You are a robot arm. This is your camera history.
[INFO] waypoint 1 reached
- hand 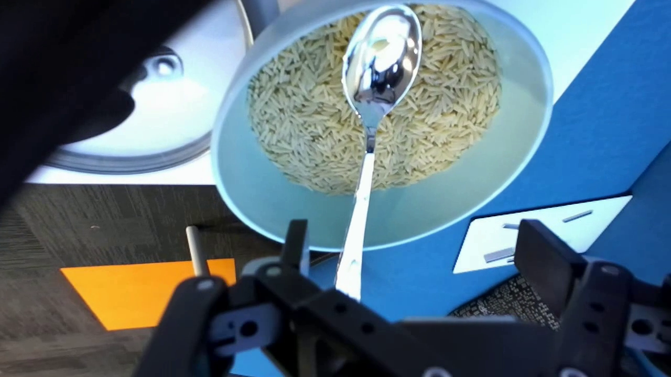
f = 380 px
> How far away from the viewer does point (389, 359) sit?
73 millimetres.
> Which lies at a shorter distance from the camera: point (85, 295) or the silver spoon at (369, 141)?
The silver spoon at (369, 141).
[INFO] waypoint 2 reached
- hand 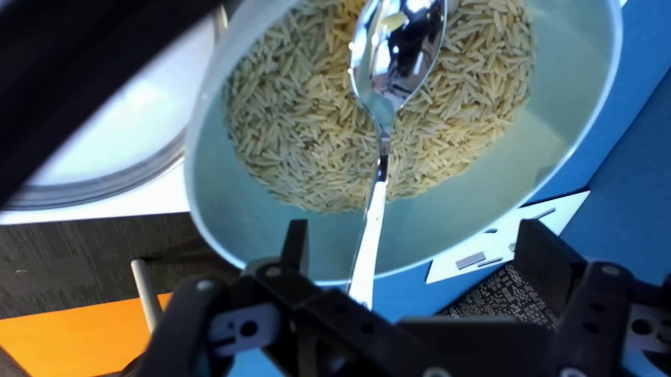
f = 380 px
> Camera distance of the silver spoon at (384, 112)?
155 millimetres.
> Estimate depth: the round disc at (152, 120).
171 millimetres.
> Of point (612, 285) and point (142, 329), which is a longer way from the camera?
Point (142, 329).
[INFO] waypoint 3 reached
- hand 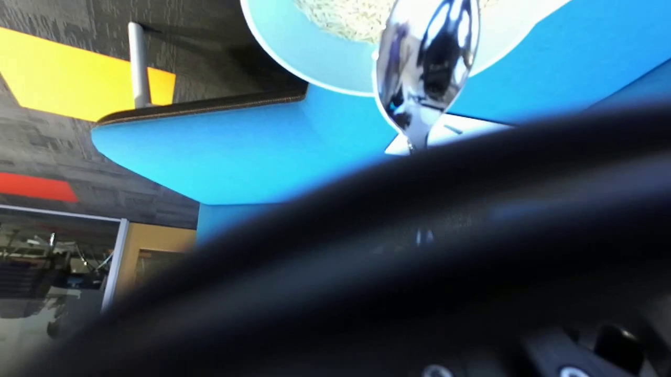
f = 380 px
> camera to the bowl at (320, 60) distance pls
253 millimetres.
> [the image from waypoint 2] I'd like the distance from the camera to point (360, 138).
176 millimetres.
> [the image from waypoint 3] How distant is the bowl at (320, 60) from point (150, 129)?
870 millimetres.
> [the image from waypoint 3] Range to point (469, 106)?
734 millimetres.
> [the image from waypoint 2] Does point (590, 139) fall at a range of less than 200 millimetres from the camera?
No.
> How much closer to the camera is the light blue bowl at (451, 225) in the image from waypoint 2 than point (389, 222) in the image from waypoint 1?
43 millimetres.
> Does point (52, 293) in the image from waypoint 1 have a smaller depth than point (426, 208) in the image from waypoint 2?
No.
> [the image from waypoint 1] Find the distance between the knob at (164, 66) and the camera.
175 millimetres.
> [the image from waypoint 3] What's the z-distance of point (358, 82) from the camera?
266 millimetres.
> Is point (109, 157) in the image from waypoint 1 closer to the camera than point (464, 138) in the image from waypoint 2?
No.
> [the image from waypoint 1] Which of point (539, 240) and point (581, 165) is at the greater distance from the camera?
Point (581, 165).
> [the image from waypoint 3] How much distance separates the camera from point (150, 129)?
983 millimetres.
